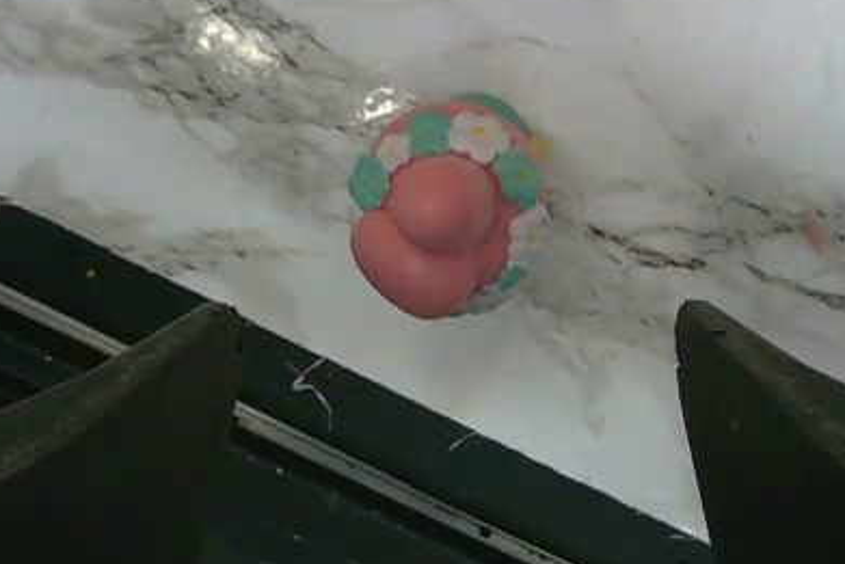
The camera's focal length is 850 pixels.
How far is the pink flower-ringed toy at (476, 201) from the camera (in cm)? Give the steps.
Actual size ≈ 3.7 cm
Edge pixels: (354, 226), (544, 188)
Size in pixels = √((544 − 354)² + (226 − 188)²) = 194 px
Depth = focal length × actual size ÷ size in pixels = 850 × 3.7 ÷ 194 = 16.2 cm
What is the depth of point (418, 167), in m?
0.154
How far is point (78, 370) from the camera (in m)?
0.245
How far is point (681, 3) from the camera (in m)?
0.197
